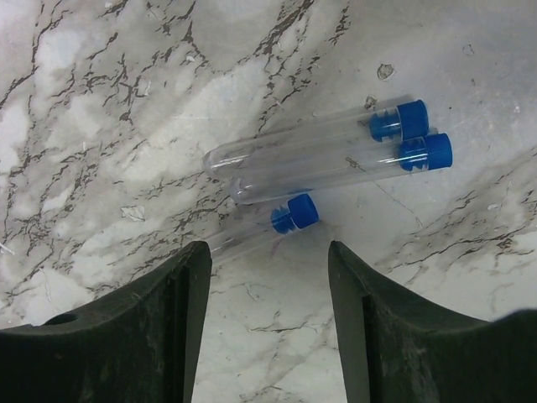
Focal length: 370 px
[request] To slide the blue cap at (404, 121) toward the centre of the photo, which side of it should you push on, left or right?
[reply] right
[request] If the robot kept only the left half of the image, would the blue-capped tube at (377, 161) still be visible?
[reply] no
